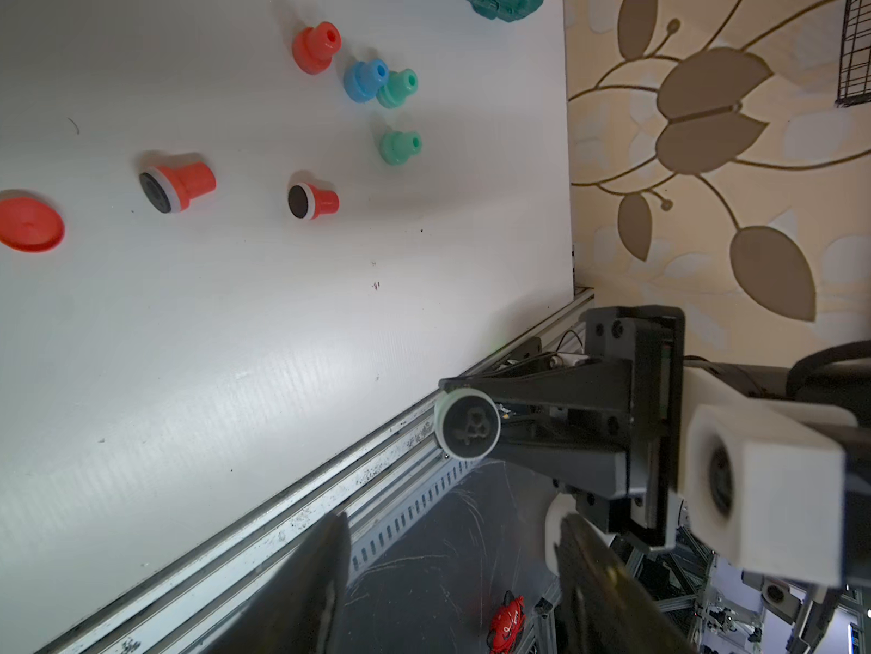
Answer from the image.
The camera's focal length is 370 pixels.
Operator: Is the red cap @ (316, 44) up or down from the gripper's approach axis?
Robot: It's up.
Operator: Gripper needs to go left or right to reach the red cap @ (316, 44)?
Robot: Left, that's it.
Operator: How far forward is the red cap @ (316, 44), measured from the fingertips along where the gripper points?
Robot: Close to 262 mm.
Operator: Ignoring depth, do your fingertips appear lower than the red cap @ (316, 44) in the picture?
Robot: Yes.
